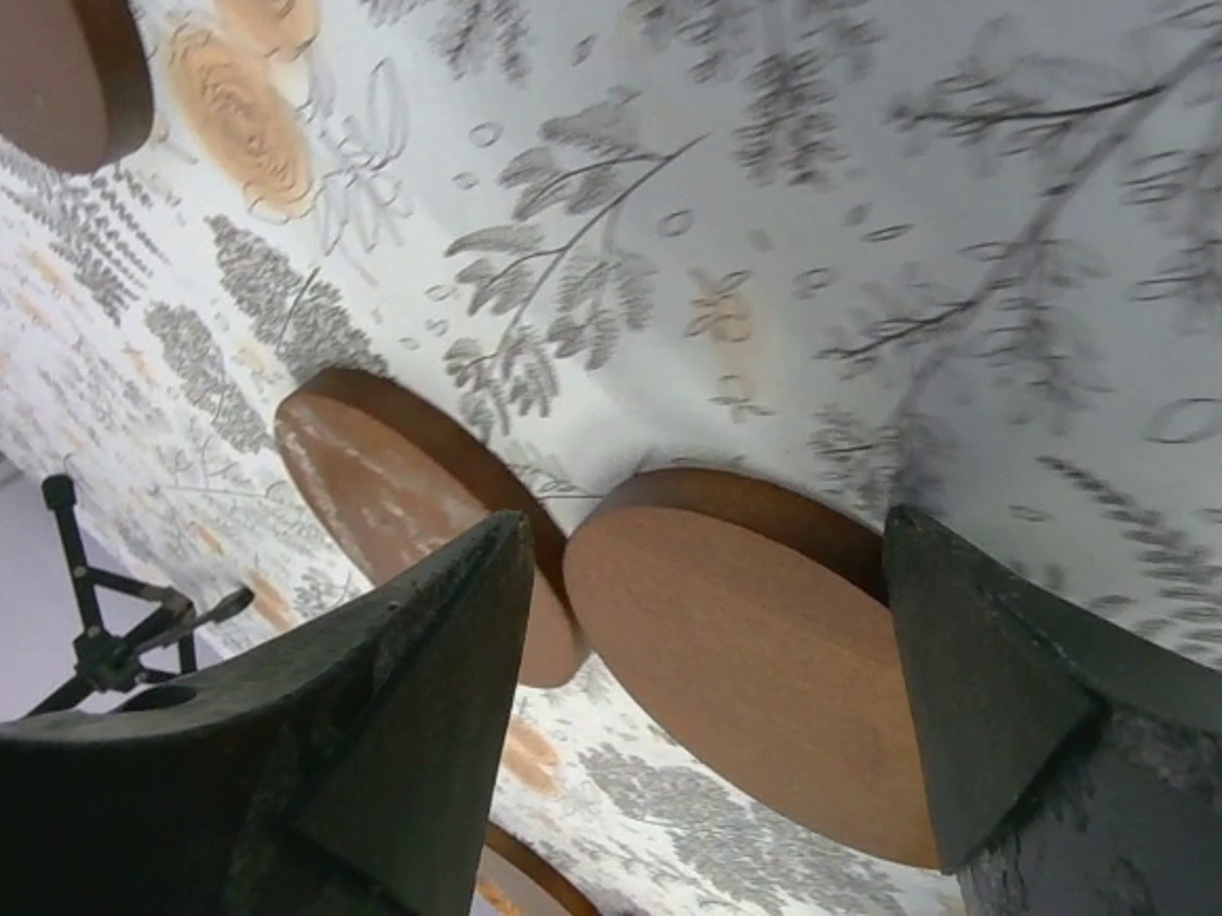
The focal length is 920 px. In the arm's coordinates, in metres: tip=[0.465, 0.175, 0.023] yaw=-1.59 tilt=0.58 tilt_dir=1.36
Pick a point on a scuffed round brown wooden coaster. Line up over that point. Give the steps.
Scuffed round brown wooden coaster: at (727, 579)
Where the gripper would land: (766, 463)
Gap right in the picture ≈ -0.002 m
Gap up in the picture ≈ -0.023 m
Picture right, in the arm's axes = (cos(yaw), sin(yaw)) = (cos(-1.59), sin(-1.59)) = (-0.019, -1.000)
Picture up, in the arm's axes = (-sin(yaw), cos(yaw)) = (1.000, -0.019)
Move = gap right × picture right + gap up × picture up = -0.002 × (-0.019, -1.000) + (-0.023) × (1.000, -0.019) = (-0.023, 0.002) m
Goal = tip + move = (0.465, 0.175) + (-0.023, 0.002) = (0.442, 0.177) m
Length of the move = √((-0.023)² + 0.002²) = 0.023 m
Lined up to begin with (within 0.02 m)? 0.023 ≥ 0.02, so no
